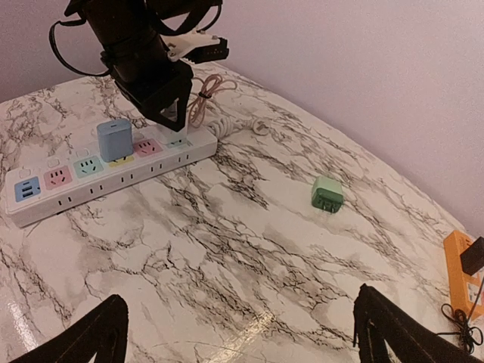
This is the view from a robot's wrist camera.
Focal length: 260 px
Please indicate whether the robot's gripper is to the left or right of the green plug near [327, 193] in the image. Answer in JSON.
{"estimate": "left"}
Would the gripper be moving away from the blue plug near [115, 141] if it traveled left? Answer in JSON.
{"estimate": false}
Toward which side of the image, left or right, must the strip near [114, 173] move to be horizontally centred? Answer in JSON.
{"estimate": "right"}
